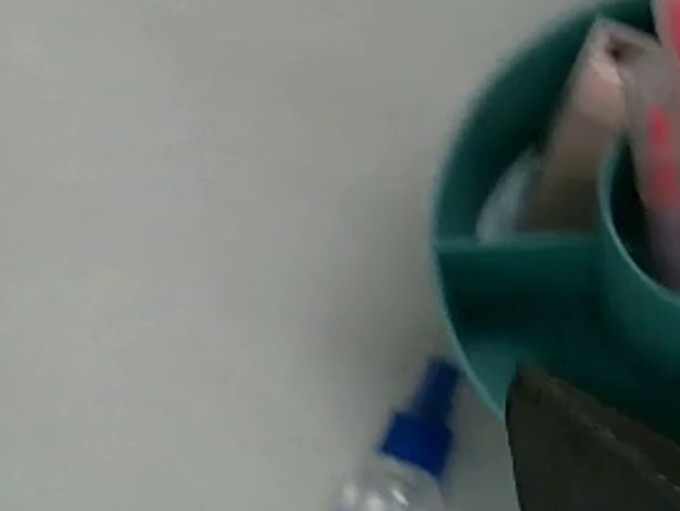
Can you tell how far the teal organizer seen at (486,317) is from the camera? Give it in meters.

Around 0.301 m.

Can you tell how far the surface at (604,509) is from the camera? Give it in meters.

Around 0.110 m.

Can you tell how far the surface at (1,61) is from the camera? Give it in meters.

Around 0.431 m.

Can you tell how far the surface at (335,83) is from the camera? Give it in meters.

Around 0.392 m.

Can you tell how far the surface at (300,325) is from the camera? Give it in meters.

Around 0.363 m.

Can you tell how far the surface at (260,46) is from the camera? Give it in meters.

Around 0.405 m.

